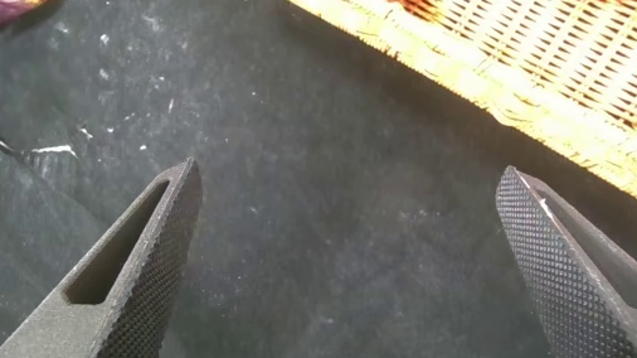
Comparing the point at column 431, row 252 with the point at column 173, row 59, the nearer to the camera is the point at column 431, row 252.
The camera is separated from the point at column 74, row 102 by 34.5 centimeters.
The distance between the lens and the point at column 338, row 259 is 28.1 centimeters.
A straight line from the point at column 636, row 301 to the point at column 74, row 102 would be 38.8 centimeters long.
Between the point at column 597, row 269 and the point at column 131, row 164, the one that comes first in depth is the point at column 597, row 269.
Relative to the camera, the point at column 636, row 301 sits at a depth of 7.9 centimeters.
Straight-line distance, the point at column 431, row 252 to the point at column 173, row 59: 24.3 centimeters.
